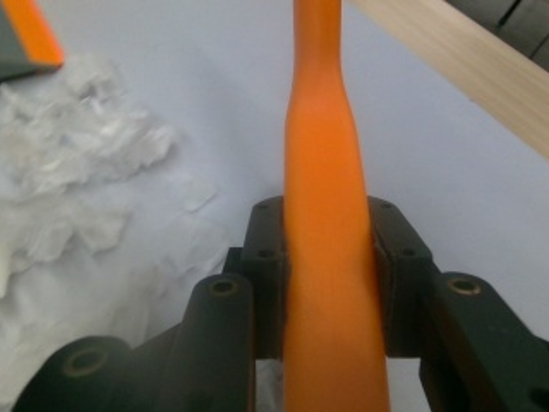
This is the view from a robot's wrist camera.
Question: Identify the one closer to the camera: the surface at (397, 71) or the surface at (417, 318).
Answer: The surface at (417, 318).

Question: Which is closest to the camera between the surface at (364, 354) and the surface at (482, 96)?
Answer: The surface at (364, 354).

Question: Tell me the distance from the viewpoint to the surface at (474, 48). No need to be exact.
Answer: Around 27 cm.

Question: What's the z-distance of the surface at (462, 175) from the camera? No need to be exact.
Answer: Around 19 cm.

Question: If I'm looking through this camera, how far away is the surface at (165, 304)? No need to be exact.
Answer: Around 15 cm.

Question: What's the 3D distance the surface at (397, 71) to the surface at (417, 318)? No need to be exact.
Answer: Around 19 cm.

